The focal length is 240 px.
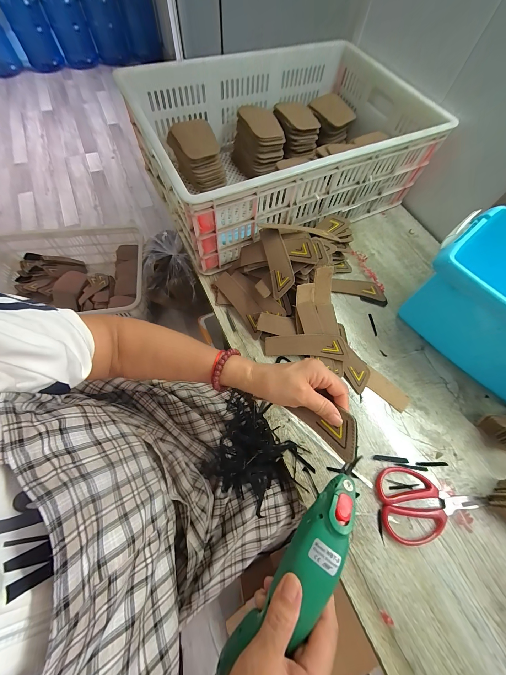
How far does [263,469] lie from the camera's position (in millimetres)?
410

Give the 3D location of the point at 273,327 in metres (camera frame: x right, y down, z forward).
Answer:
(0.040, -0.020, 0.460)

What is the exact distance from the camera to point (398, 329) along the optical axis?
507mm

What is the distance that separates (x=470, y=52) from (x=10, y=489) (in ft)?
3.050

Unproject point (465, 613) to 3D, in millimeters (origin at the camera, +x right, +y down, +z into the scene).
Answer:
(293, 380, 328)

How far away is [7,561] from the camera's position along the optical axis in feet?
0.460

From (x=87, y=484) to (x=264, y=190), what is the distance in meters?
0.451

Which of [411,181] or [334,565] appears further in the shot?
[411,181]

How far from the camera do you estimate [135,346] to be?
29.7cm

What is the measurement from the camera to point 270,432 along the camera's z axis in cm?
39.2

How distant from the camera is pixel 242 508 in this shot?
379mm

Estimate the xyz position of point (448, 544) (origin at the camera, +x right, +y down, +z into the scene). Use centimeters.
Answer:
(29.5, 31.2, 35.9)

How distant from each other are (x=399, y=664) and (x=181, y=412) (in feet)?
1.424

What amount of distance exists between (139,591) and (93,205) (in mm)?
1978

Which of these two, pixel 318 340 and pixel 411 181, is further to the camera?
pixel 411 181

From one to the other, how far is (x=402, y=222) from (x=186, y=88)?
0.659 m

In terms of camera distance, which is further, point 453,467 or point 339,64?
point 339,64

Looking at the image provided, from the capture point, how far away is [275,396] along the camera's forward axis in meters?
0.267

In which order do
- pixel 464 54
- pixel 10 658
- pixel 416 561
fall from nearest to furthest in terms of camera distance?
pixel 10 658 → pixel 416 561 → pixel 464 54

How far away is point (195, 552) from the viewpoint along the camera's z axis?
0.923ft

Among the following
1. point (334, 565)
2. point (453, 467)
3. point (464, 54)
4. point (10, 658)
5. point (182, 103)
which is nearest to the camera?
point (10, 658)

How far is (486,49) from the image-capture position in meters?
0.465

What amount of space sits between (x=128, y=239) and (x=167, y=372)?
1.102 metres
